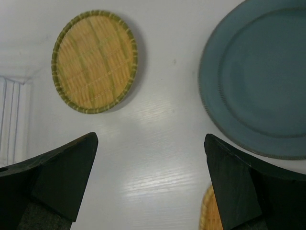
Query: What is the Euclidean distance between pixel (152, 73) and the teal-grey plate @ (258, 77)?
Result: 0.158 metres
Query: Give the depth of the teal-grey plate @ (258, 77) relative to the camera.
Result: 0.256 metres
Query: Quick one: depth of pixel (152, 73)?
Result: 0.311 metres
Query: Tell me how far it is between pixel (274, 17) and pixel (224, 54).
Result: 0.075 metres
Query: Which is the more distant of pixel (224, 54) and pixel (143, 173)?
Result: pixel (143, 173)
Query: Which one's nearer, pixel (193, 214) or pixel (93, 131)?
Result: pixel (193, 214)
